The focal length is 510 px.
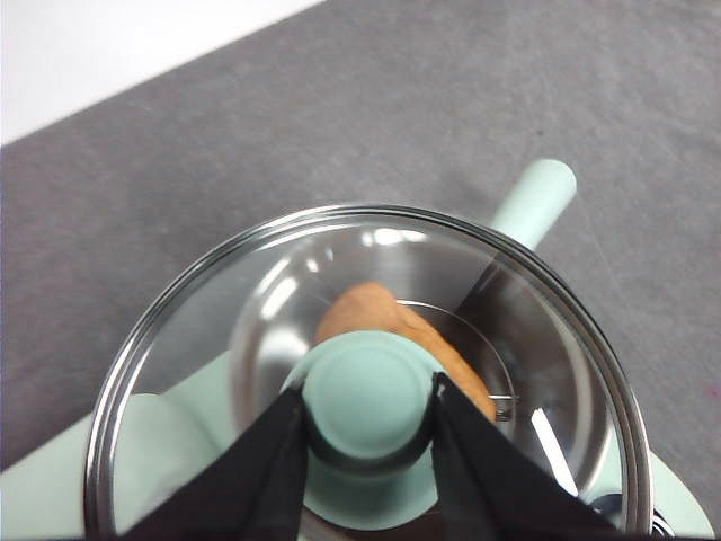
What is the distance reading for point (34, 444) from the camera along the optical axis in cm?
32.4

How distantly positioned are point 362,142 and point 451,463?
0.402 m

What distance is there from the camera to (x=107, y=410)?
149 mm

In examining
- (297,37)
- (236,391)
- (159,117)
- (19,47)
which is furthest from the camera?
(297,37)

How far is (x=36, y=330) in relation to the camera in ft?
1.197

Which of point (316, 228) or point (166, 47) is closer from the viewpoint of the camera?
point (316, 228)

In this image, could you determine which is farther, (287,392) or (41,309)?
(41,309)

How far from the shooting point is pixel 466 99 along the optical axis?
1.644ft

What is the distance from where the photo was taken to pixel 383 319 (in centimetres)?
18.2

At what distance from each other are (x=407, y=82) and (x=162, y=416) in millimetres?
391

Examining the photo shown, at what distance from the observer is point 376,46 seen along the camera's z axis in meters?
0.537

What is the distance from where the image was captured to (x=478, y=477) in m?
0.081

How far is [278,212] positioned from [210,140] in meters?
0.104

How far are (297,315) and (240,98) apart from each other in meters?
0.372

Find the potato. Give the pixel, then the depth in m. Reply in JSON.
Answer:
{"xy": [358, 315], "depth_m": 0.182}

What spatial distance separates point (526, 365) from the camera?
0.591ft

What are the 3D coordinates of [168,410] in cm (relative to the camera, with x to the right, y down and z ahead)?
(-10.0, 7.0, 25.7)

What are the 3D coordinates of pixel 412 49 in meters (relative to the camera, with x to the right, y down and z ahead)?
(0.046, -0.232, 0.537)
